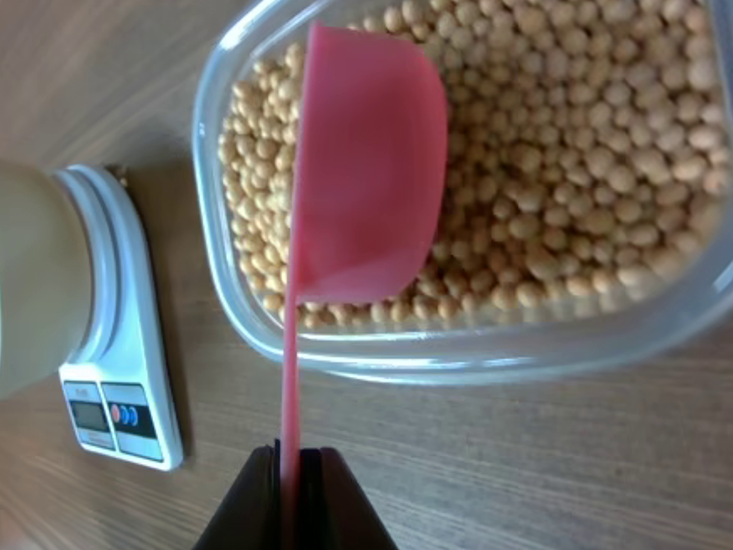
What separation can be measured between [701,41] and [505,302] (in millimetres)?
75

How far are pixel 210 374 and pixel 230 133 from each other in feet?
0.61

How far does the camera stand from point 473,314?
158mm

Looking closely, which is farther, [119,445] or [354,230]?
[119,445]

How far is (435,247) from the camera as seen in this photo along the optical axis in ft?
0.55

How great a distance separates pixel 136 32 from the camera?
0.34 metres

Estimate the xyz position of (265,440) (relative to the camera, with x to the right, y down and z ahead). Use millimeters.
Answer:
(-56, 92, 297)

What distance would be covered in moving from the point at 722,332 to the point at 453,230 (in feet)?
0.26

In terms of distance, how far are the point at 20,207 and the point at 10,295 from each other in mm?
53

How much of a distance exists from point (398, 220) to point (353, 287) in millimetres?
20

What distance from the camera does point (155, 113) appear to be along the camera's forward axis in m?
0.34

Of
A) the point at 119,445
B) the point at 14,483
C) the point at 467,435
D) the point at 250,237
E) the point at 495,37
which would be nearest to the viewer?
the point at 495,37

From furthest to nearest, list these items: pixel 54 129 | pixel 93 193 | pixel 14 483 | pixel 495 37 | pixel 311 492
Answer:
1. pixel 14 483
2. pixel 54 129
3. pixel 93 193
4. pixel 495 37
5. pixel 311 492

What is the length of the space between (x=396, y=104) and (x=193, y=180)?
22.3cm

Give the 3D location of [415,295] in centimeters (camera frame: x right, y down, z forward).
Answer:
(1.4, 0.6, 16.4)

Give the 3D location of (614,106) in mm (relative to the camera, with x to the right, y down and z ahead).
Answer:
(63, -43, 147)

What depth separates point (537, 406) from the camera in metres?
0.20

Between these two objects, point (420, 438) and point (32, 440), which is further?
point (32, 440)

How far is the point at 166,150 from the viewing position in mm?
333

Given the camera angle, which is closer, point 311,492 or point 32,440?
point 311,492

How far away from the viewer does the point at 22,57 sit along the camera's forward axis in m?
0.47

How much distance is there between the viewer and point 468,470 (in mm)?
219

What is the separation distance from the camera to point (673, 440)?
0.17 meters
